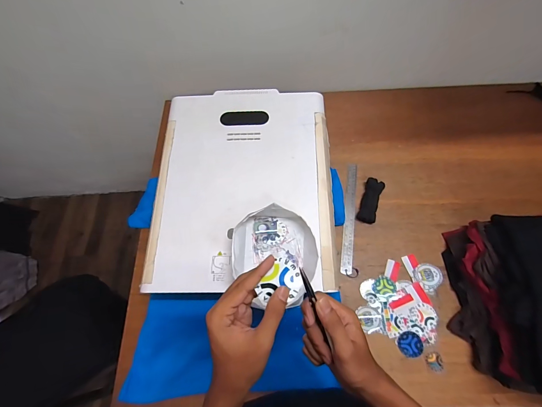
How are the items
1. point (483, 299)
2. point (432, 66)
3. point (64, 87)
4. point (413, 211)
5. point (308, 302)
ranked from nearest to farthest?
1. point (308, 302)
2. point (483, 299)
3. point (413, 211)
4. point (432, 66)
5. point (64, 87)

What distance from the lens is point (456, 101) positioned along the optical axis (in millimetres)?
914

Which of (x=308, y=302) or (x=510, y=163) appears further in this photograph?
(x=510, y=163)

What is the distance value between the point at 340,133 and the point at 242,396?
77.3 cm

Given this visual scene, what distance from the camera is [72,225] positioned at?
1721 mm

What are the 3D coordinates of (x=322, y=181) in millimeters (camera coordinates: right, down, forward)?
(118, -49, 647)

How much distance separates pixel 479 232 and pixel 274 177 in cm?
49.0

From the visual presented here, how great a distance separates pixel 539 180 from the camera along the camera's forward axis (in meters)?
0.82

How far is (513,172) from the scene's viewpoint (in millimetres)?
840

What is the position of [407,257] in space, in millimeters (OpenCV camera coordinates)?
(353, 138, 735)

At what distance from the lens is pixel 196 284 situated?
22.61 inches

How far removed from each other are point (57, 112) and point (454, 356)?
193.1 centimetres

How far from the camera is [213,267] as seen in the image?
585 mm

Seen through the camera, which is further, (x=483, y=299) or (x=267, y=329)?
(x=483, y=299)

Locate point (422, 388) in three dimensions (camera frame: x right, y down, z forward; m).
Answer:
(0.330, 0.404, 0.622)

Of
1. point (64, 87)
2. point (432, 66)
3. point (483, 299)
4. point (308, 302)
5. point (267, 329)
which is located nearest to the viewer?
point (267, 329)

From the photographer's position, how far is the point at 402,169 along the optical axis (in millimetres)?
832

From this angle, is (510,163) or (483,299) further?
(510,163)

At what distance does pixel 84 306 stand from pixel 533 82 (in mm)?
1701

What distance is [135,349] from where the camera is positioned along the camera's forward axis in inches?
27.02

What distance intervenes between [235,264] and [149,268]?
20.0 centimetres

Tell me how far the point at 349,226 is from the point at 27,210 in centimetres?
194.8

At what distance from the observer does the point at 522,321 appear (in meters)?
0.54
